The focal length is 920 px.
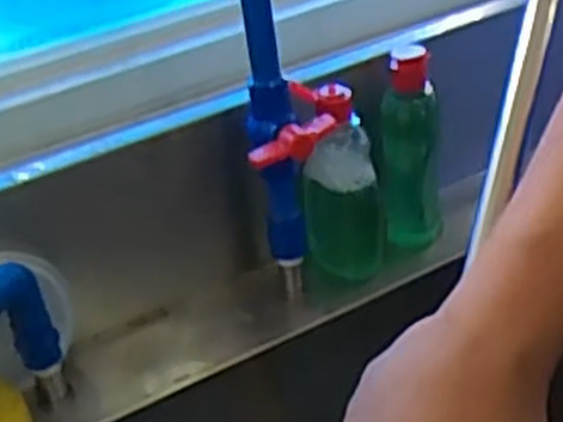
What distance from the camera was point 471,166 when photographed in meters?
0.83

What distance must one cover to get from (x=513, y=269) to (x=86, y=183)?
1.288ft

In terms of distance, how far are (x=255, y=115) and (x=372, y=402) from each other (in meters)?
0.32

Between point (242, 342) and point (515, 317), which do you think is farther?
point (242, 342)

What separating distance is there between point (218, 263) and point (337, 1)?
260 mm

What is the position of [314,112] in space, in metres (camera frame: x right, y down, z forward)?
(0.023, -0.068, 0.652)

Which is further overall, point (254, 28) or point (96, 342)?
point (96, 342)

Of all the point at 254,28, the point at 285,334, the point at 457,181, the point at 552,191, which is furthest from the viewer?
the point at 457,181

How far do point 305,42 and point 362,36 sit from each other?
0.06 m

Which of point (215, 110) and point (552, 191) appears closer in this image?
point (552, 191)

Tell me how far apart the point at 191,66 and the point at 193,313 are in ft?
0.65

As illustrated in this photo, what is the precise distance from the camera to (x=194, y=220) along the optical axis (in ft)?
2.30

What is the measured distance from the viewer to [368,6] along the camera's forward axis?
0.83 m

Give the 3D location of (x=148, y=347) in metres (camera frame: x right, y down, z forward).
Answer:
(-0.099, 0.102, 0.680)

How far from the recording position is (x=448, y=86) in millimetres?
794

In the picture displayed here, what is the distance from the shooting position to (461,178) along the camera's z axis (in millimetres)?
826

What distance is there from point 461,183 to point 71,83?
350 mm

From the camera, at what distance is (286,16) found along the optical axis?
797 millimetres

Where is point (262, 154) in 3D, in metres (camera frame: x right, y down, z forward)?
(-0.013, -0.038, 0.625)

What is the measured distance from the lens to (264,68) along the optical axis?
628 millimetres

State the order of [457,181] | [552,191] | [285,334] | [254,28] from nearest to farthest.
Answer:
[552,191] < [254,28] < [285,334] < [457,181]

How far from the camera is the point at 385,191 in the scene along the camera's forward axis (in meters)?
0.74

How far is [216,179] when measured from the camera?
69.2 cm
